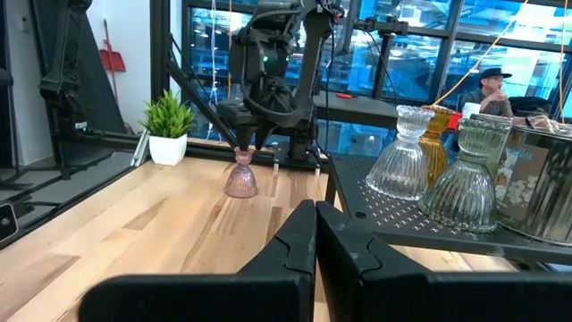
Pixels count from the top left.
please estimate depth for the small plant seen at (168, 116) 2.2 ft
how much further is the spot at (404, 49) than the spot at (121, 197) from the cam 7.7 ft
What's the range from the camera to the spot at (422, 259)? 1.5 ft
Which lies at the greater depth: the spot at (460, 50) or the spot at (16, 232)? the spot at (460, 50)
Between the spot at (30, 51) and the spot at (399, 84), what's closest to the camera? the spot at (30, 51)
